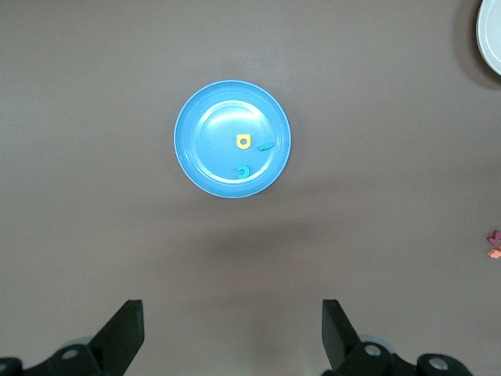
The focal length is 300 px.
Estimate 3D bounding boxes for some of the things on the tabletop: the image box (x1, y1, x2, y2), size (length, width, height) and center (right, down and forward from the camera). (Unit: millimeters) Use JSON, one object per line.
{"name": "blue plate", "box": [174, 81, 291, 198], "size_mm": [194, 193, 16], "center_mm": [-31, -82, 529]}

